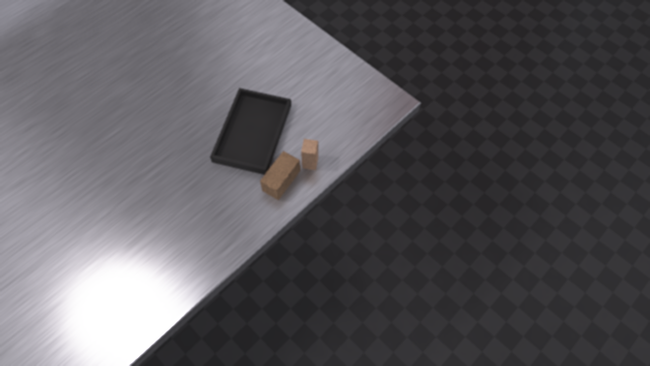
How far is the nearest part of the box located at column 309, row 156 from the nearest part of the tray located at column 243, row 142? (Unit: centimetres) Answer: 5.3
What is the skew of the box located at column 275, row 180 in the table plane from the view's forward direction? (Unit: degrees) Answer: 31
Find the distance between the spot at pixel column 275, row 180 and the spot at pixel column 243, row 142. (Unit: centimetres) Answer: 11.8
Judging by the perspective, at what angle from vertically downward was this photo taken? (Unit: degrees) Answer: 28
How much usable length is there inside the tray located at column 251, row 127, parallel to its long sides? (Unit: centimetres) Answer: 14.4
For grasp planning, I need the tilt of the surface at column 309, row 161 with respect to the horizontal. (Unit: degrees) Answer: 90
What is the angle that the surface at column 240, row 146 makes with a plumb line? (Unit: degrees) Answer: 90
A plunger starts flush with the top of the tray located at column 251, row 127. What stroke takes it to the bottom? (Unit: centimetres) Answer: 1.4
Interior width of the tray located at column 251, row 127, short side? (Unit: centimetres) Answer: 9.0
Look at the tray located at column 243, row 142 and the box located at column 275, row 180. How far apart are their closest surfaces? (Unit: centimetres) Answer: 1.1
